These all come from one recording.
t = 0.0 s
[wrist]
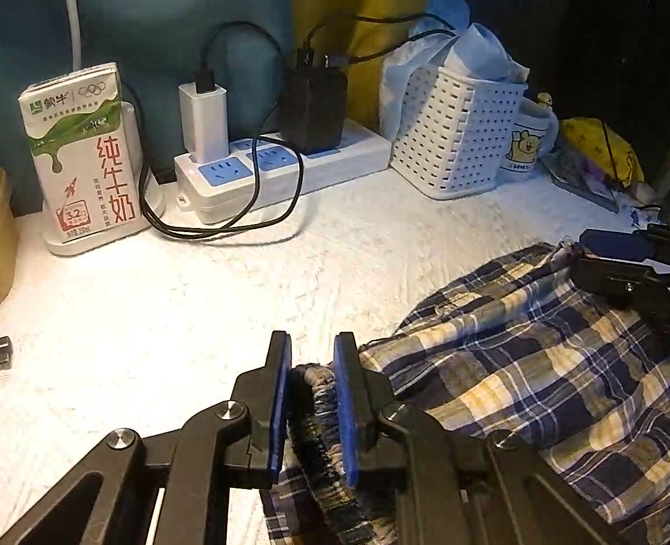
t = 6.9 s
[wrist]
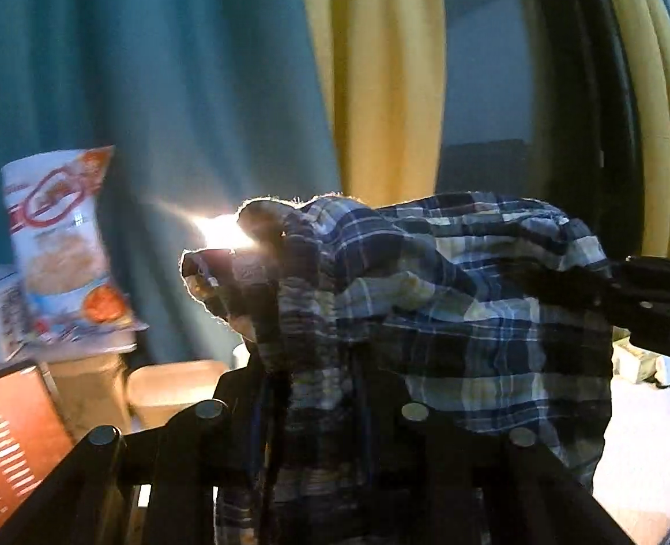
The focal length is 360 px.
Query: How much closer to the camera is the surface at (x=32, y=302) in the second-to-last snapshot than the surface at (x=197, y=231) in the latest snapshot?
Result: 32.0 centimetres.
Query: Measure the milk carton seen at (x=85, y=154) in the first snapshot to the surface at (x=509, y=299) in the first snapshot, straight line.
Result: 25.3 centimetres.
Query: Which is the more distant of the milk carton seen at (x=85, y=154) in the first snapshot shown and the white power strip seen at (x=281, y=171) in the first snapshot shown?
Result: The white power strip.
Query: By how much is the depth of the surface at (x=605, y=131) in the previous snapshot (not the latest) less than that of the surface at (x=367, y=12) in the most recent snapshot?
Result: 11.0 centimetres.
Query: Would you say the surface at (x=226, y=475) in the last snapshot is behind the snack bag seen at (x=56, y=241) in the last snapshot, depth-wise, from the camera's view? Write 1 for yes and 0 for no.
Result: 0
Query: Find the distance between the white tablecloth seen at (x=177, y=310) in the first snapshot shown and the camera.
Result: 18.9 centimetres.
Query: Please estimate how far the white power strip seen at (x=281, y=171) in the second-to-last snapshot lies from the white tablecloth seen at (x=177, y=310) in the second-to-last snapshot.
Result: 13.0 centimetres.
